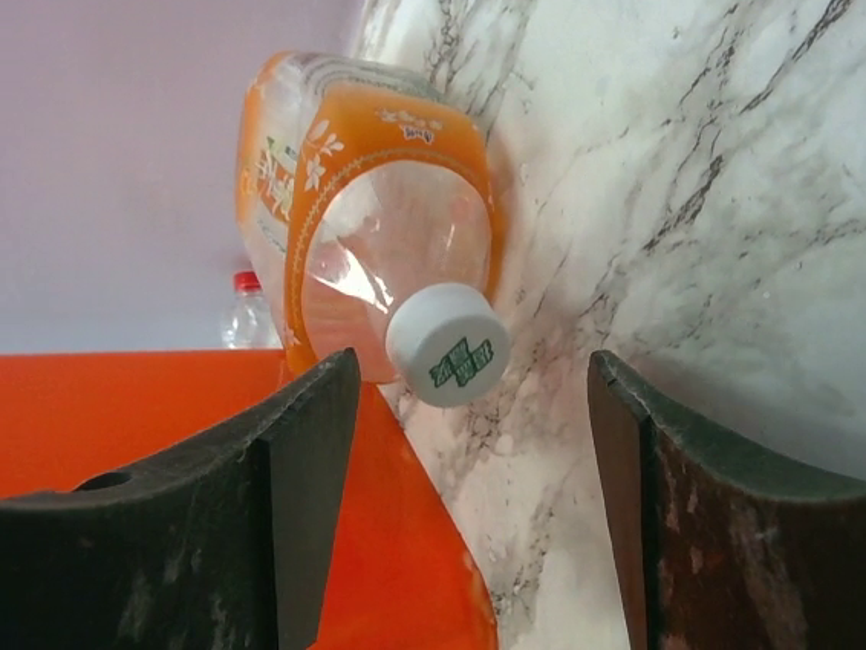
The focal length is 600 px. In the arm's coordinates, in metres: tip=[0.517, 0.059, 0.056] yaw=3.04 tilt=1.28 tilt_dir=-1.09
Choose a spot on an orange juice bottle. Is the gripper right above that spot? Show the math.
Orange juice bottle: at (372, 222)
Where the gripper would land: (596, 359)
Error right in the image ≈ -0.033 m
Error up in the image ≈ 0.040 m
Image right, in the arm's axes = (cos(yaw), sin(yaw)) = (cos(3.04), sin(3.04)) = (-0.995, 0.101)
Image up, in the arm's axes = (-sin(yaw), cos(yaw)) = (-0.101, -0.995)
Move = error right * image right + error up * image up = -0.033 * (-0.995, 0.101) + 0.040 * (-0.101, -0.995) = (0.029, -0.043) m
Goal = tip + move = (0.517, 0.059) + (0.029, -0.043) = (0.546, 0.016) m
Distance to move = sqrt(0.029^2 + (-0.043)^2) = 0.052 m
Lined up (within 0.02 m)? 0.052 >= 0.02, so no
